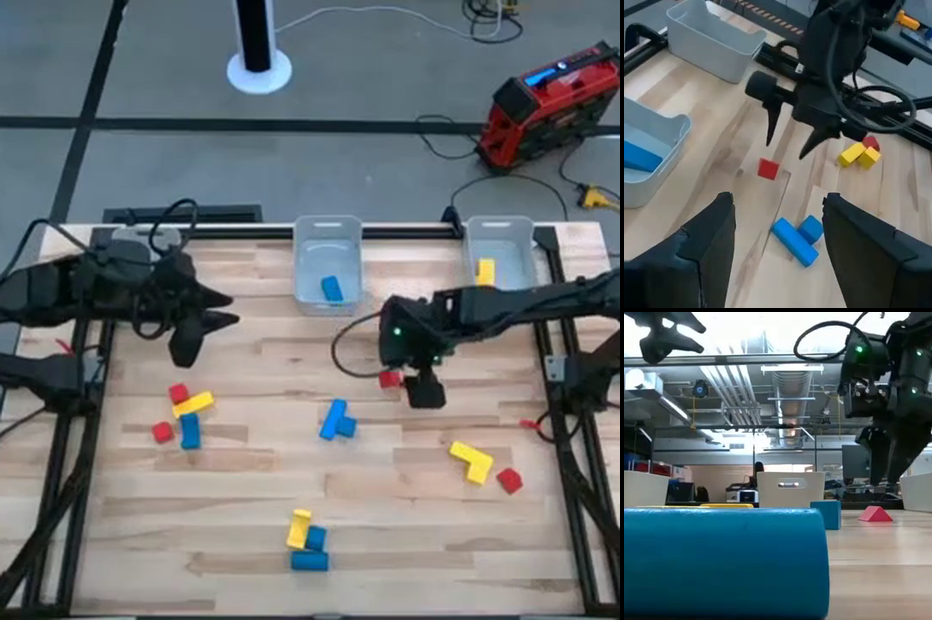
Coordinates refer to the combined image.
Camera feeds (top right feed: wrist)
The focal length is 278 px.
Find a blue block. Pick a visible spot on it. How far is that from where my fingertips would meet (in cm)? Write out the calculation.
Where the fingertips would meet: at (780, 205), depth: about 11.0 cm
Blue block: at (637, 156), depth: about 39.9 cm
Ahead = object depth - fingertip depth = 39.9 - 11.0 = 28.9 cm
Right of the fingertips: about -18.0 cm
Down from the fingertips: about -2.0 cm
Distance = sqrt(ahead^2 + right^2 + down^2) = sqrt(28.9^2 + (-18.0)^2 + (-2.0)^2) = 34.1 cm
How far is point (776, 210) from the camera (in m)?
0.44
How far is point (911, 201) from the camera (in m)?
0.55
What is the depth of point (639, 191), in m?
0.34
